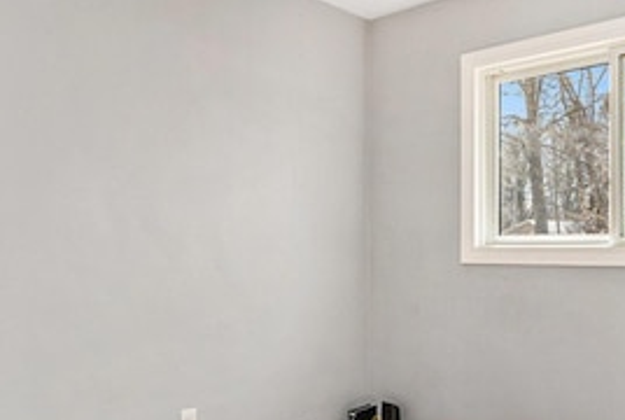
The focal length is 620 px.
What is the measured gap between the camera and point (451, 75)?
3233 mm

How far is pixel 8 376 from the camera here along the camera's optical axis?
2.38m

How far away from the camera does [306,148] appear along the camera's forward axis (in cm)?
334

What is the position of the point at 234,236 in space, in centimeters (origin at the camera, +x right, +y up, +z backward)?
(-33, -13, -301)

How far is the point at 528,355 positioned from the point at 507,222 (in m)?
0.69

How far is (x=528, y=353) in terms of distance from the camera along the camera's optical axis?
2814 mm

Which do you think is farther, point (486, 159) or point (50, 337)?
point (486, 159)

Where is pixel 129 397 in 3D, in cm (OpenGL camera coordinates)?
(-70, -76, -264)

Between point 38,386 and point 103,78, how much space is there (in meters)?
1.19

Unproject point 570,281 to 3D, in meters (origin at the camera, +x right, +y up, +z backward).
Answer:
(1.20, -0.33, -2.67)

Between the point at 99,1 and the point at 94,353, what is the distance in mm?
1373

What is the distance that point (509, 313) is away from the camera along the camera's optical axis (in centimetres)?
291

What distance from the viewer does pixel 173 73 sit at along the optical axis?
113 inches

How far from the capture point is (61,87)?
2.55 meters

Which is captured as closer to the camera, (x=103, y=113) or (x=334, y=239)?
(x=103, y=113)

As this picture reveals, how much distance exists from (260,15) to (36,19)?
102 cm

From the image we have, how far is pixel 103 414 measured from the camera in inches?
101

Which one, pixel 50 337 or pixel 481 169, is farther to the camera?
pixel 481 169

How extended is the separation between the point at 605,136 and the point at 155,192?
6.62ft

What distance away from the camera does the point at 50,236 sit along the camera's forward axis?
2.49 m

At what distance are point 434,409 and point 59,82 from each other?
2.29m
